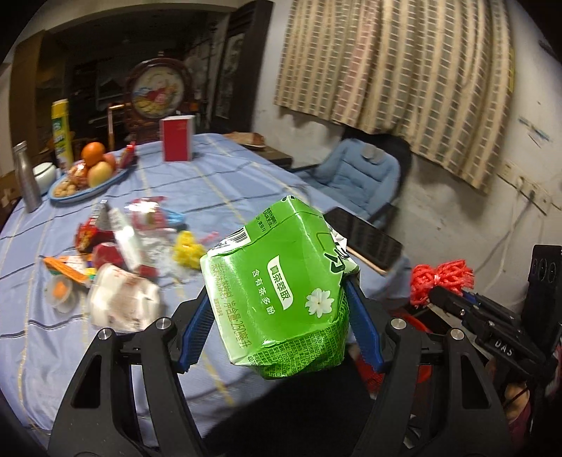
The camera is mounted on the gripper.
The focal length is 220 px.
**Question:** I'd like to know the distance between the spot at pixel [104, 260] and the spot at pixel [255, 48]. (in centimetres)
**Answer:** That's roughly 180.8cm.

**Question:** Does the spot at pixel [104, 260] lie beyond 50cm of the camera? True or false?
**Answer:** False

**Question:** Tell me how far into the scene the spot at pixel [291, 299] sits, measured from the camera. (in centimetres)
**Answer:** Maybe 9.2cm.

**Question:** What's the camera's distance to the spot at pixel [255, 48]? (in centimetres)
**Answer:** Looks like 128.2cm.

